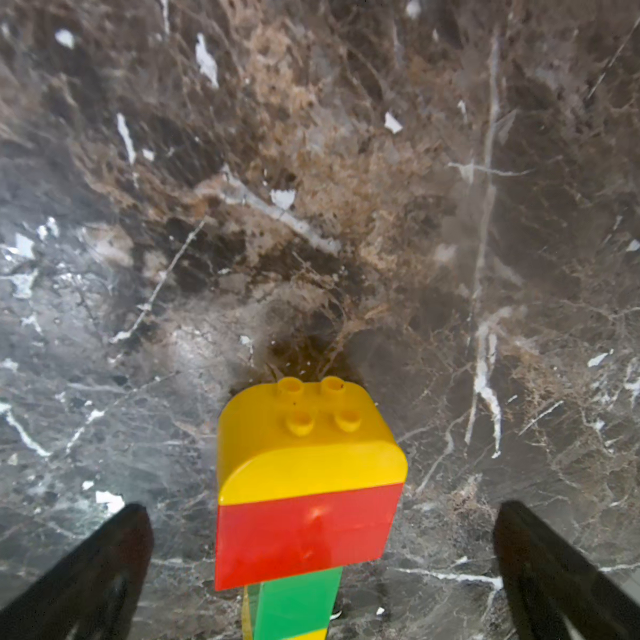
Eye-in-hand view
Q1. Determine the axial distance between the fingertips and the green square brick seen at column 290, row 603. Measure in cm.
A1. Approximately 1.5 cm

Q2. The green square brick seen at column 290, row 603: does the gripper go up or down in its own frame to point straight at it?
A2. Down

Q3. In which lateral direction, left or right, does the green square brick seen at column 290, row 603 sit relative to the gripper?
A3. Left

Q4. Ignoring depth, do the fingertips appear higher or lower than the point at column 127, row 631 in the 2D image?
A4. Higher

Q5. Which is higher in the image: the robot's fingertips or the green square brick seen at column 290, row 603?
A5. The robot's fingertips

